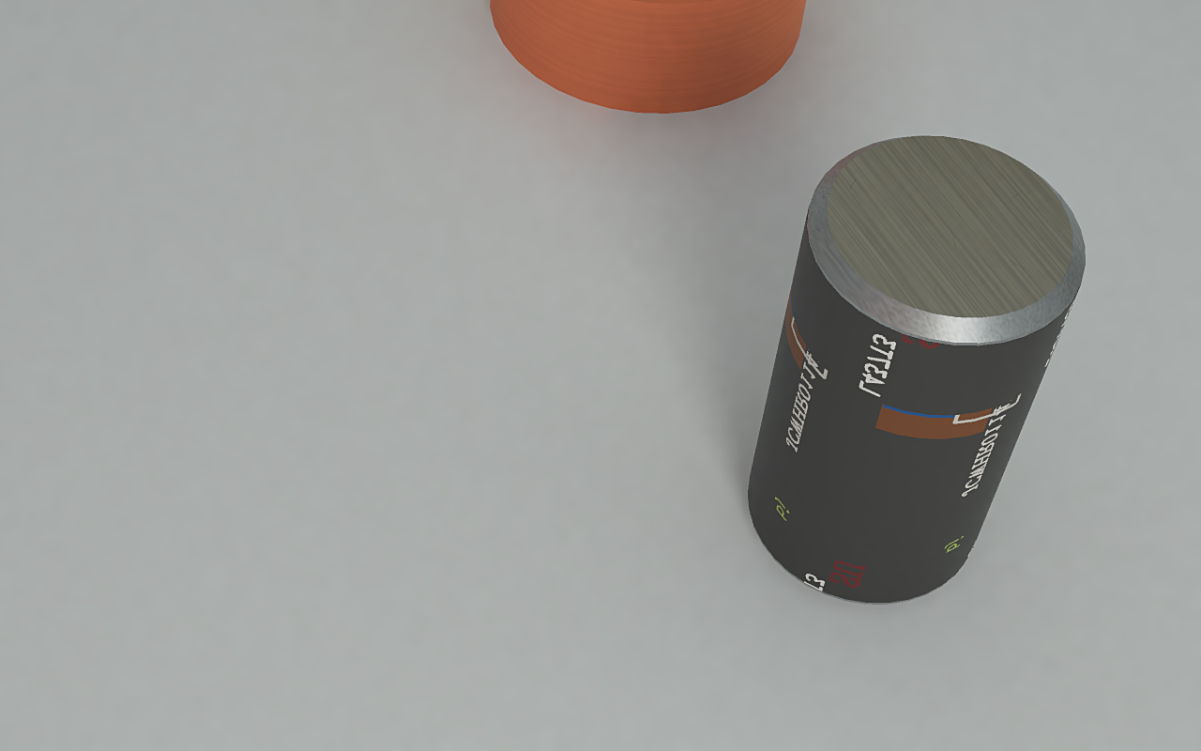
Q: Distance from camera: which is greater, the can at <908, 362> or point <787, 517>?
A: point <787, 517>
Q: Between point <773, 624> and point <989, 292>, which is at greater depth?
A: point <773, 624>
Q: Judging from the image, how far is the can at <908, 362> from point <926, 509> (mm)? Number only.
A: 60
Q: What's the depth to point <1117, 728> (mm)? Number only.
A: 487
